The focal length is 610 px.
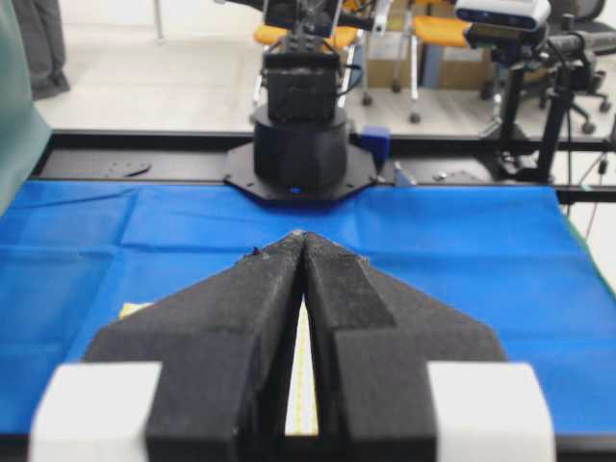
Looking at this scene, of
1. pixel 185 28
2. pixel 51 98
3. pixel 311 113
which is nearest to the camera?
pixel 311 113

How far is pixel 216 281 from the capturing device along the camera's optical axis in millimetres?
116

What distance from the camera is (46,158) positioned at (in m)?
0.882

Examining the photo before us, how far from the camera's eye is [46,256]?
26.00 inches

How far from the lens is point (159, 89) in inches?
137.70

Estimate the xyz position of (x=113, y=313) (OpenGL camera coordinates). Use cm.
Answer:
(-17.4, -8.2, -57.9)

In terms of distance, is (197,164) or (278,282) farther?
(197,164)

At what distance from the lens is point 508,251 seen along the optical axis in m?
0.679

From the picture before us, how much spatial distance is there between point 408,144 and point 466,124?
89.28 inches

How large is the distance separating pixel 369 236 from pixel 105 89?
3.135 metres

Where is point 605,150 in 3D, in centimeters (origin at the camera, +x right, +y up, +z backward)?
(44.8, 11.1, -88.5)

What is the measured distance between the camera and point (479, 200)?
76.6 centimetres

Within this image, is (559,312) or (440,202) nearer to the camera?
(559,312)

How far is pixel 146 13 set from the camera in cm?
446.6

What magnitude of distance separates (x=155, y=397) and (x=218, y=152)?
85.1cm

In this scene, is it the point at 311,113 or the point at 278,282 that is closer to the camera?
the point at 278,282

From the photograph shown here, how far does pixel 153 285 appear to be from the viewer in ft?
2.025

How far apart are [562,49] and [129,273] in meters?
0.578

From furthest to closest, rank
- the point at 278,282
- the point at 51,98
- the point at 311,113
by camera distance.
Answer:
the point at 51,98 → the point at 311,113 → the point at 278,282

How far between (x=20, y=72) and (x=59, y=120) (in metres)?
2.561

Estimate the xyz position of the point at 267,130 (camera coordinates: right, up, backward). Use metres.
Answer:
(-0.036, 0.117, -0.741)

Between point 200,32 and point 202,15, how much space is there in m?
0.121

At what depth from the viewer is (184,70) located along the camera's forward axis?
379.7 cm
